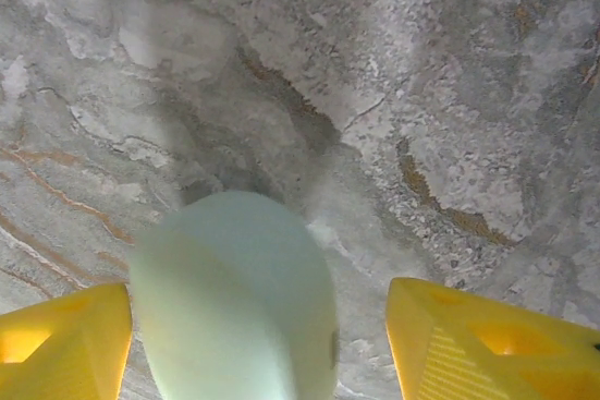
> Depth of the charging case near (236, 298) from the viewer?
About 8 cm.
